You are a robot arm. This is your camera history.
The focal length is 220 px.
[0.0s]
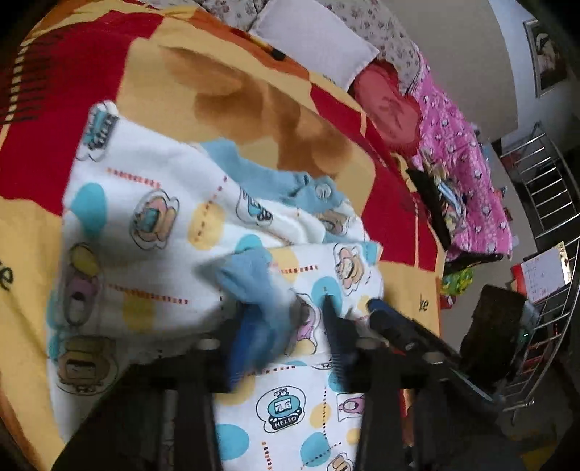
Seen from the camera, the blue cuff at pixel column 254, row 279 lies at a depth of 12 cm.
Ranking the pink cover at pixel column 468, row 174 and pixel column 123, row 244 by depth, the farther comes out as the pink cover at pixel column 468, row 174.
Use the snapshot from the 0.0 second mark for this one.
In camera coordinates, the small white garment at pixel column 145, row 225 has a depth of 10 cm.
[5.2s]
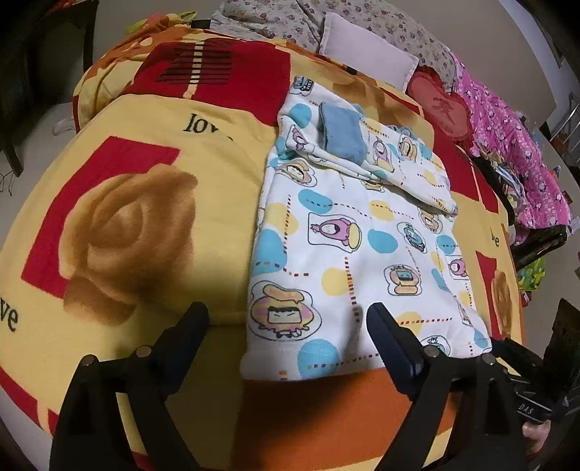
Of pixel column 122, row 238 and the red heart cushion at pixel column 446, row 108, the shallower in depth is pixel column 122, row 238.
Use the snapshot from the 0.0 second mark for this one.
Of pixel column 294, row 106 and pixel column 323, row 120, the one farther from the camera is pixel column 323, row 120.
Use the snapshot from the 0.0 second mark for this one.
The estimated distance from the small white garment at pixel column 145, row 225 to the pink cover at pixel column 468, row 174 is 121 cm.
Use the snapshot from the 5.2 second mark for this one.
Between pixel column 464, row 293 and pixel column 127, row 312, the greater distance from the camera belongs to pixel column 464, row 293.
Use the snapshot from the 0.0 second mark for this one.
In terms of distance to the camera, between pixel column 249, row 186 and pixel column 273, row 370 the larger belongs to pixel column 249, row 186.
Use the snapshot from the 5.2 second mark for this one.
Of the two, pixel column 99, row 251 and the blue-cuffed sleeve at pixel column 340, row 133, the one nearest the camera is pixel column 99, row 251.
